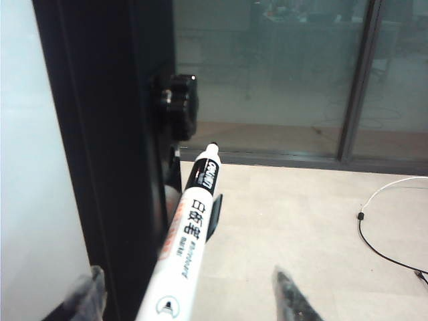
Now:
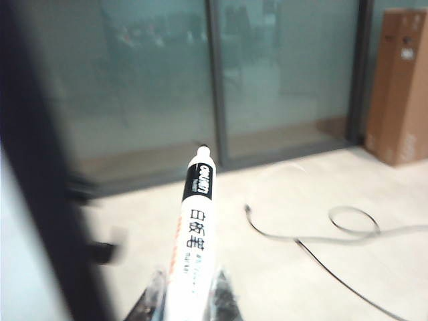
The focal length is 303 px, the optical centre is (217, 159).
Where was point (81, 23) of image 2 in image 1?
out of view
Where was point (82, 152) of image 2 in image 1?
[200, 113]
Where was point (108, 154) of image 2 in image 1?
[222, 121]
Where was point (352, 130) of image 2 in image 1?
out of view
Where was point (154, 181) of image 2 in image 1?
[260, 159]
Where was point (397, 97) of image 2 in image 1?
out of view
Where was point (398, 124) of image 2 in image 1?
out of view
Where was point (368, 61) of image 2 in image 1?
out of view
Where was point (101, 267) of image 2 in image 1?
hidden
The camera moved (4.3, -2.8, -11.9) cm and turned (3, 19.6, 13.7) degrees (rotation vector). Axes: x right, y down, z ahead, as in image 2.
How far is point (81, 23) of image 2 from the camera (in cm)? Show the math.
In image 1: out of view, so can't triangulate
Depth by eye ~ 132.7 cm
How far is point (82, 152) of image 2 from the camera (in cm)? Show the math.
In image 1: (200, 113)
Lens distortion: small
With the camera's turn undone = (200, 113) rotated by (-3, -19.6, -13.7) degrees = (81, 145)
Parallax in y = 145 - 152 = -7 px, too small to triangulate
Depth by eye ~ 155.7 cm
